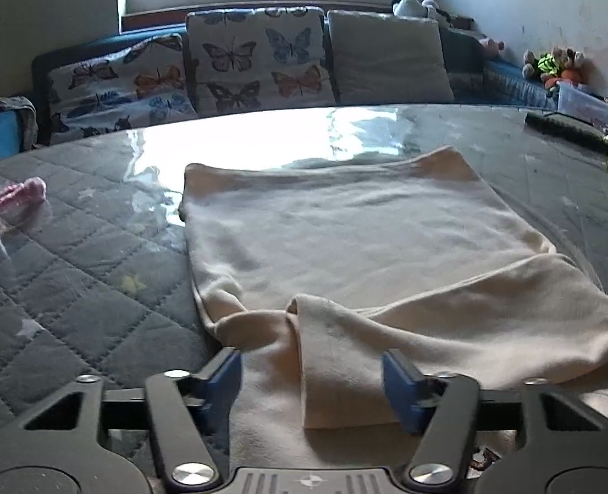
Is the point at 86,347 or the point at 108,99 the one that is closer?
the point at 86,347

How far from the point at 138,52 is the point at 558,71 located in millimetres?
1957

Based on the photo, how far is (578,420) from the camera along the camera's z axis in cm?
6.7

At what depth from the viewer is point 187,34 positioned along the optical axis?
5.055 ft

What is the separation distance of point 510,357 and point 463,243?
13.2 centimetres

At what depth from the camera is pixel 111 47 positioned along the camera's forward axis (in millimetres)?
1502

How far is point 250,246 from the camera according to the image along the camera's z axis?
296 mm

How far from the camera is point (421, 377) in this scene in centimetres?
10.5

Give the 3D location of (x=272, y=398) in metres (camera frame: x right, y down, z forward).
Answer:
(-0.015, 0.069, 0.179)

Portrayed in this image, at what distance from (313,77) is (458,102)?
76.0 centimetres

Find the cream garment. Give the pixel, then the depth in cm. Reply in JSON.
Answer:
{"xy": [354, 246], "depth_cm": 30.0}

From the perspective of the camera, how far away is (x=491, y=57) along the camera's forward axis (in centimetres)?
199.8

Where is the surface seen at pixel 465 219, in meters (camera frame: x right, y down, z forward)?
(0.141, -0.024, 0.338)

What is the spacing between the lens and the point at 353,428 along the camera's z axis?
16.4cm

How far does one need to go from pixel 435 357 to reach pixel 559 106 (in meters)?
1.818

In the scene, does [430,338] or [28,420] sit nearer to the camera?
[28,420]

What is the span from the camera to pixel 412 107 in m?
0.619

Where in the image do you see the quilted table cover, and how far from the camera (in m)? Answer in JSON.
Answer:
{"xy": [52, 306], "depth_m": 0.236}

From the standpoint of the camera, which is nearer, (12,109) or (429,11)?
(12,109)
